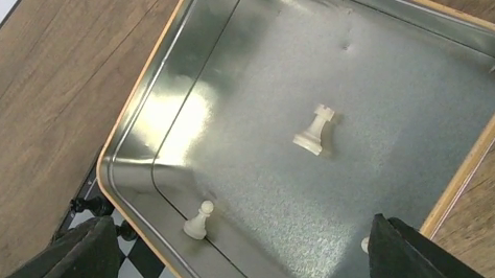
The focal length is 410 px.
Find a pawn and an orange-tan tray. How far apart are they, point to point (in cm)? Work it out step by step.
Pawn: at (197, 218), depth ≈ 26.8 cm
Orange-tan tray: at (155, 65), depth ≈ 26.3 cm
Offset across the image ≈ 10.4 cm
Depth offset = 26.8 - 26.3 = 0.5 cm
Distance = √(offset across the image² + depth offset²) = √(10.4² + 0.5²) = 10.4 cm
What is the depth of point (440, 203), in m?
0.160
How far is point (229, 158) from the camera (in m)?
0.278
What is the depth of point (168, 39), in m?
0.261
